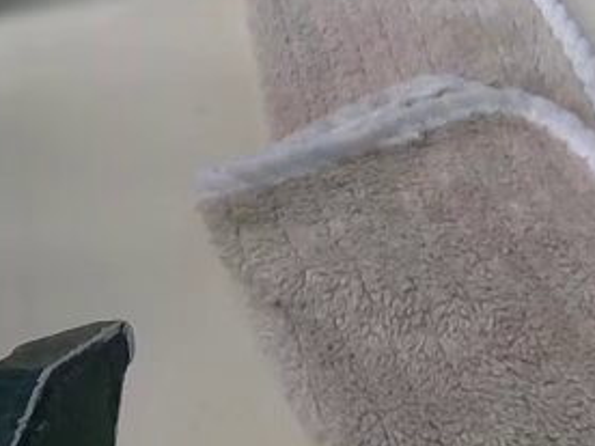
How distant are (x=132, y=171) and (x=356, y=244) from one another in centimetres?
7.9

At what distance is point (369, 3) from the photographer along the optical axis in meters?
0.319

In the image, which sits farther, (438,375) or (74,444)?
(438,375)

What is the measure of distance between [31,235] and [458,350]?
0.136 meters

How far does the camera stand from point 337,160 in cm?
27.5

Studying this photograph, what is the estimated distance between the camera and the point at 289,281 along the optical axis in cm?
24.9

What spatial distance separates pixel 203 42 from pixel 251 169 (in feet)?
0.224

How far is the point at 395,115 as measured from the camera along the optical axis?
0.924 feet

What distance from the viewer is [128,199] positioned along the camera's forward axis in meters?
0.274

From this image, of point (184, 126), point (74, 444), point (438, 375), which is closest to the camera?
point (74, 444)

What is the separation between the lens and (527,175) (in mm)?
262

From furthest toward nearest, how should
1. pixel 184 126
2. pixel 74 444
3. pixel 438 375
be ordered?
pixel 184 126, pixel 438 375, pixel 74 444

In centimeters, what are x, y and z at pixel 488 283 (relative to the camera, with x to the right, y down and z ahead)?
(5.4, 1.7, 23.8)

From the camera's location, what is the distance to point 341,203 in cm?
26.5

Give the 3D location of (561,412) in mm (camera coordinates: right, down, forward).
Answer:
(66, 47, 210)

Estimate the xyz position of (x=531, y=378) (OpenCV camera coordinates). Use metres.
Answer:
(0.060, 0.040, 0.217)

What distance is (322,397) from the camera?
0.224m

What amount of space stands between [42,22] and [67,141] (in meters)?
0.062

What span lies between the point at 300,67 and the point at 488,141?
7.2 cm

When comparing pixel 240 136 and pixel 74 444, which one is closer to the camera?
pixel 74 444

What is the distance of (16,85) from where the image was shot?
30.8 centimetres
